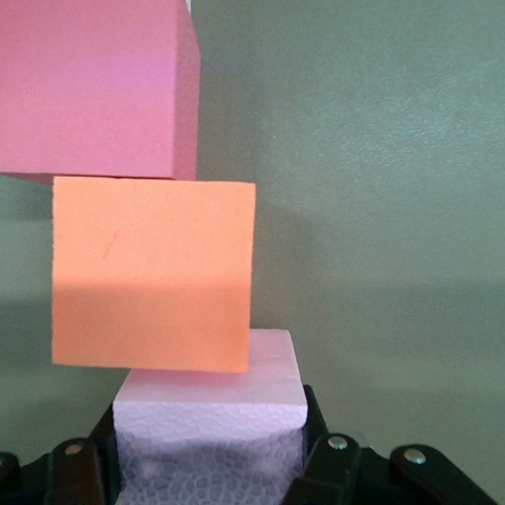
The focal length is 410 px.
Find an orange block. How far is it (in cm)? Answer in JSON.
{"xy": [153, 270], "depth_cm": 12.5}
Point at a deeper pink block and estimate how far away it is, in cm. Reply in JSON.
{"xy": [84, 87], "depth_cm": 12.1}
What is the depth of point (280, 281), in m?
0.19
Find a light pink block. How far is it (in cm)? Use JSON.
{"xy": [210, 426], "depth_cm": 12.3}
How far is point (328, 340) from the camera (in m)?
0.19
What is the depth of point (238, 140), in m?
0.18
